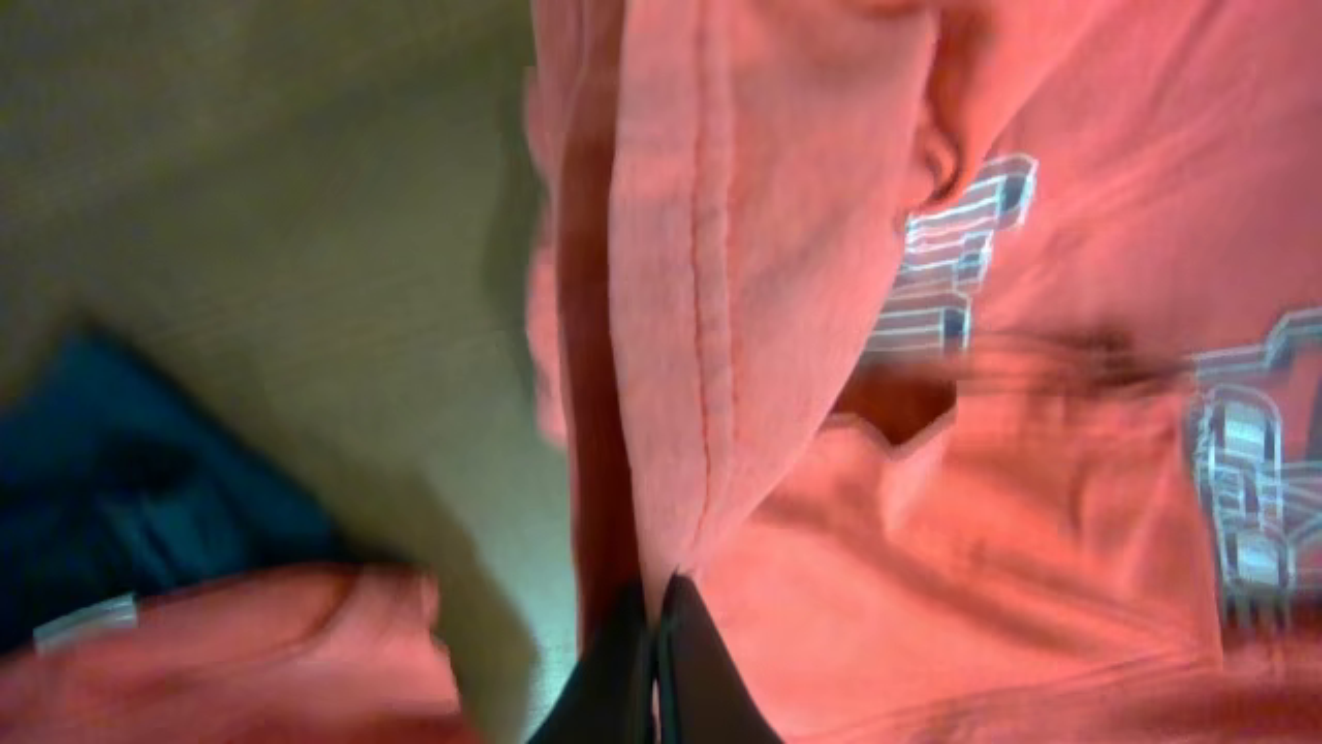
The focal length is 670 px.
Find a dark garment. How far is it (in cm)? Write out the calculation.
Position in the image: (149, 509)
Edge pixels: (102, 334), (171, 590)
Span in pixels = sqrt((171 - 102)**2 + (590 - 334)**2) = 265 px
Actual span ~ 10.2 cm
Distance from the camera = focal length * actual span / span in pixels = 670 * 10.2 / 265 = 25.8 cm
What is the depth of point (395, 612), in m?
0.251
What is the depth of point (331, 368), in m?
0.257
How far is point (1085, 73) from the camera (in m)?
0.189
